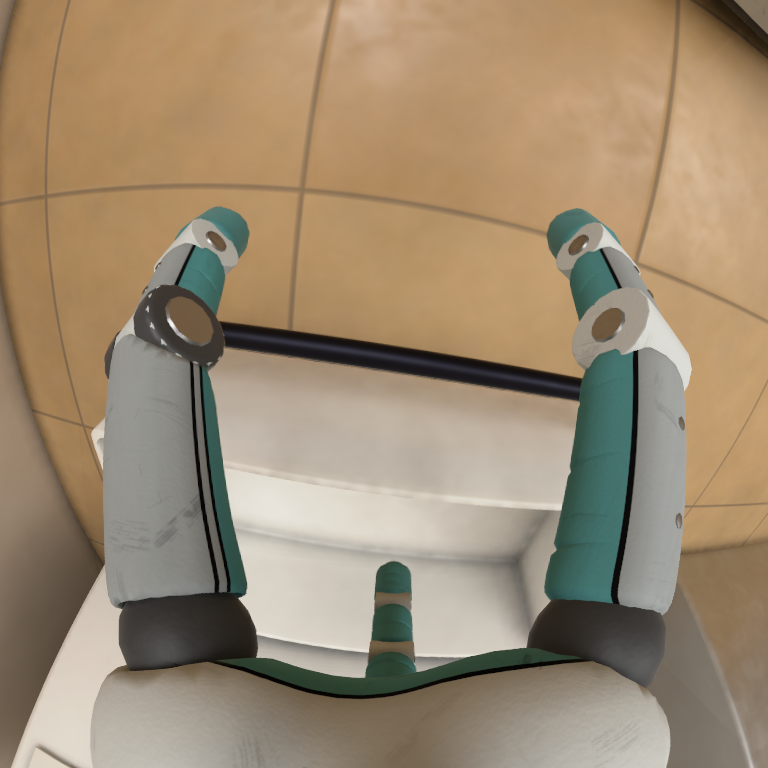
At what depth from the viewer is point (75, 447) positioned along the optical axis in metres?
0.525

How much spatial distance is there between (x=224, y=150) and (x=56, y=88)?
0.931ft

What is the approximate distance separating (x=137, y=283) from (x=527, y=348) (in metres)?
0.458

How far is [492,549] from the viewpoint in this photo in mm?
496

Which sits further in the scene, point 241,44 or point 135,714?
point 241,44

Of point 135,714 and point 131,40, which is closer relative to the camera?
point 135,714

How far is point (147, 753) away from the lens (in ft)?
0.064

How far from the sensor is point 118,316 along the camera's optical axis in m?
0.407

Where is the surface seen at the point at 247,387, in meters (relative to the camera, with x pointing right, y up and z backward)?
(-0.113, -0.003, -0.310)

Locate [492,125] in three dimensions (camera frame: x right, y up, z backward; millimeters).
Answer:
(102, 242, -300)

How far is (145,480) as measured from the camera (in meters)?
0.042

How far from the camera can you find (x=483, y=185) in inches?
13.00

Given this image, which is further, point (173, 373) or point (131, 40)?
point (131, 40)

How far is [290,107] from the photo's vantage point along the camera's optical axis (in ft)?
0.975

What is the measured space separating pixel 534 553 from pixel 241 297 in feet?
1.577

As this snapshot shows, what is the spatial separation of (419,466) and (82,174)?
491mm

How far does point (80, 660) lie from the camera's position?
0.897 feet

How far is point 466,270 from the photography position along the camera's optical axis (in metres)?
0.373

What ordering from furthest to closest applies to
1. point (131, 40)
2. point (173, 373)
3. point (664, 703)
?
point (664, 703)
point (131, 40)
point (173, 373)

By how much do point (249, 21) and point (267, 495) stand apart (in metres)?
0.537

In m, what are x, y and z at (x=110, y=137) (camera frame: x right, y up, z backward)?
(-0.307, 0.277, -0.298)

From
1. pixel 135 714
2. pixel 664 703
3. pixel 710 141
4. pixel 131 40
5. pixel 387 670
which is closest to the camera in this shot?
pixel 135 714

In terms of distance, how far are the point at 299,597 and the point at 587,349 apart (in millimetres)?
466
